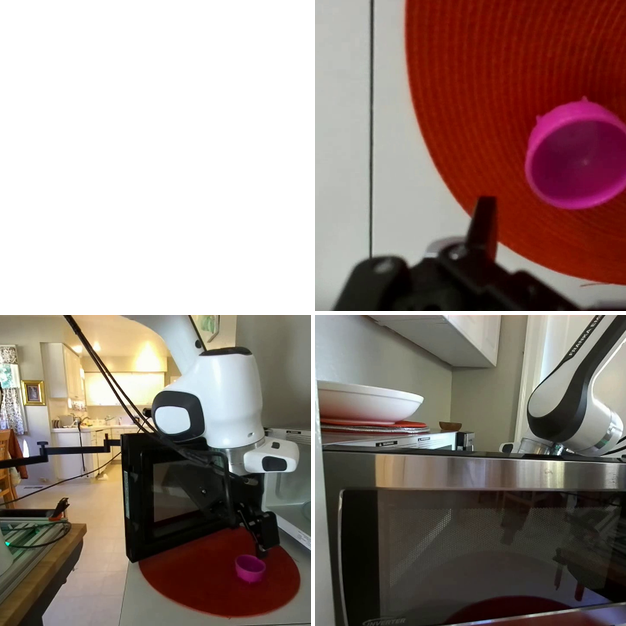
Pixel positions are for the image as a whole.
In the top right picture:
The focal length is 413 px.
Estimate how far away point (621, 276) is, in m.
0.322
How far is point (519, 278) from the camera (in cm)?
9.7
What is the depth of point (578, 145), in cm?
23.3
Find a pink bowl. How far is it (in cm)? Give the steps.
Position in the image: (581, 155)
Endpoints: (555, 108), (603, 203)
Size in the image = sqrt((603 - 555)^2 + (203 - 108)^2) = 106 px
True size: about 5.8 cm
Distance from the camera = focal length * true size / size in the image = 413 * 5.8 / 106 = 22.6 cm
